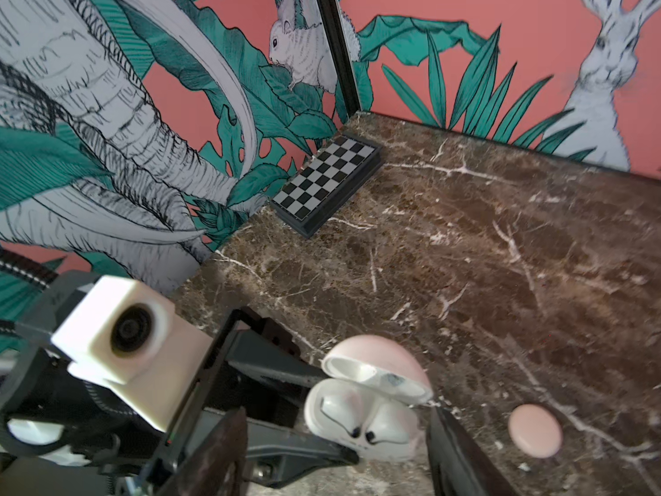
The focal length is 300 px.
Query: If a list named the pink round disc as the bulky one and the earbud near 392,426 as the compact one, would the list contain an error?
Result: no
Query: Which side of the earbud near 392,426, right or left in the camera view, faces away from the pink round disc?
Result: left
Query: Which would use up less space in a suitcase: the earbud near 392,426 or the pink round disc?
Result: the earbud
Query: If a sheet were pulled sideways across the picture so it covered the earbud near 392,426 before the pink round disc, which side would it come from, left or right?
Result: left
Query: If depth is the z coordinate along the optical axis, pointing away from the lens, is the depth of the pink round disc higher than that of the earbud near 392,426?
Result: yes
